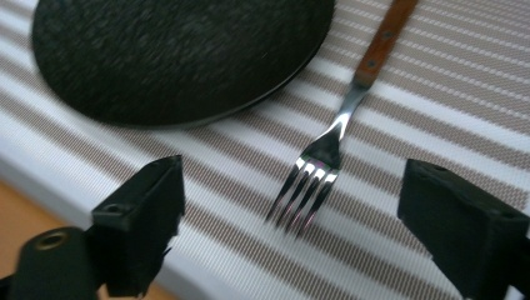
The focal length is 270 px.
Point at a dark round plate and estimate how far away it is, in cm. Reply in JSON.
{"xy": [181, 50], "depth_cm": 18.8}
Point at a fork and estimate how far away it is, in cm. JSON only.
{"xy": [338, 125], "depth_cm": 16.4}
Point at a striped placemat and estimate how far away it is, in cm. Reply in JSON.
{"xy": [438, 113], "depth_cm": 16.3}
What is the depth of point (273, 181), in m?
0.158
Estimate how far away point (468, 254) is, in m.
0.068
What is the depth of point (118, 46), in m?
0.191
